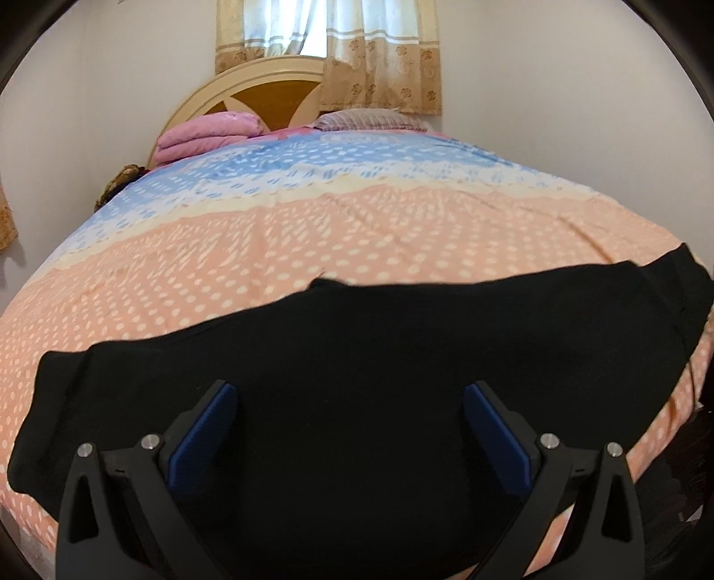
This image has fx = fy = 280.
Estimate depth: the spot at (305, 515). Report lengths in cm.
~7.9 cm.

between the spot at (319, 434) and the spot at (394, 312) which is further from camera
The spot at (394, 312).

What's the distance between the spot at (394, 312) and the spot at (319, 434) (cm)?
~7.3 cm.

I want the one farther from the camera, the spot at (573, 217) or the spot at (404, 409).
The spot at (573, 217).

Estimate the distance from the camera to the spot at (289, 407). Report lengths in cm.
~11.2 cm.

How far does the spot at (321, 119) lie from the point of view of this shot (cm)?
~126.0 cm.

how far away is the spot at (321, 119) from the spot at (404, 409)
Report lengths in cm.
~158.3 cm.

How far is it from the spot at (289, 407) over to the spot at (573, 217) (cm)?
~46.2 cm.

